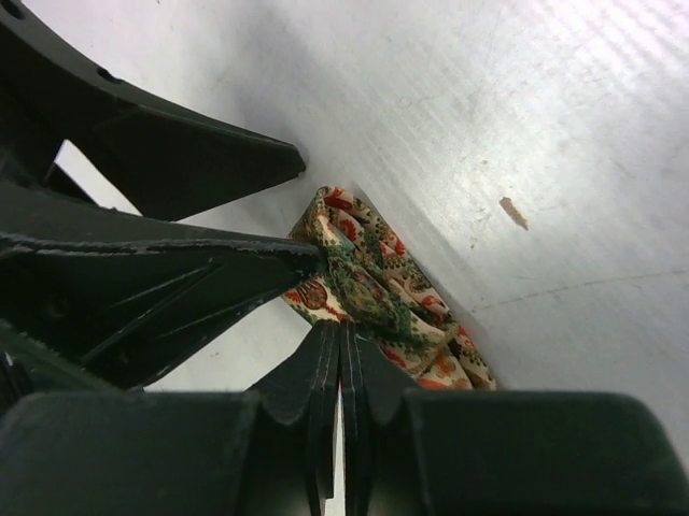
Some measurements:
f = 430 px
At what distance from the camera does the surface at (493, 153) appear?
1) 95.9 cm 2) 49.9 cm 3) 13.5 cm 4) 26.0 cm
3

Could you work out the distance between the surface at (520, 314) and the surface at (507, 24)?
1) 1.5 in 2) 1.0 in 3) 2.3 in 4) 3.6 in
4

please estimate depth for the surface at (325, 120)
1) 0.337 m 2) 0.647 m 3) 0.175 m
3

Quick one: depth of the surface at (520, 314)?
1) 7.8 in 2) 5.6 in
2

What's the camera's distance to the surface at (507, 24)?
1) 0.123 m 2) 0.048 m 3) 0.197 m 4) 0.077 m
1

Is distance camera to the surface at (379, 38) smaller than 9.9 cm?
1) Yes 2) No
2

